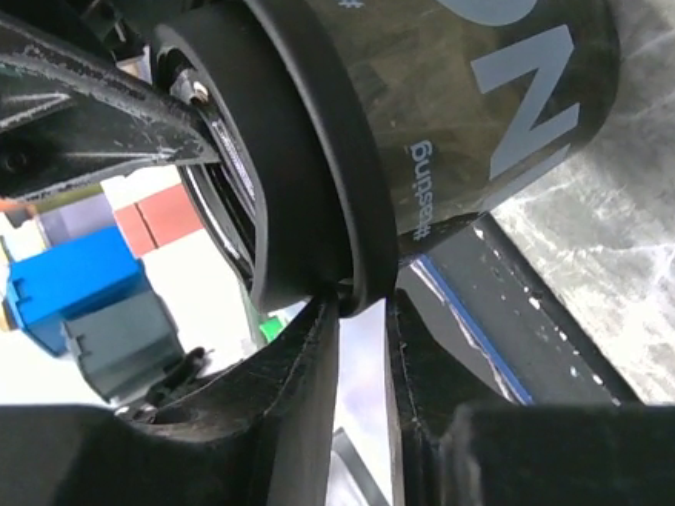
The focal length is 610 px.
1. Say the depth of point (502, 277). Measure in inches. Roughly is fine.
about 10 in
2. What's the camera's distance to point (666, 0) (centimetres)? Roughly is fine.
about 14 cm
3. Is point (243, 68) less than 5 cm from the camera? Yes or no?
no
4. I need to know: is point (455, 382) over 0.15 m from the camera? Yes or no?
no
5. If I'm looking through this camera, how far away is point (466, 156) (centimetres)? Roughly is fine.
about 13 cm
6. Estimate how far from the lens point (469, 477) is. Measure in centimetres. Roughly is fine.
about 3 cm
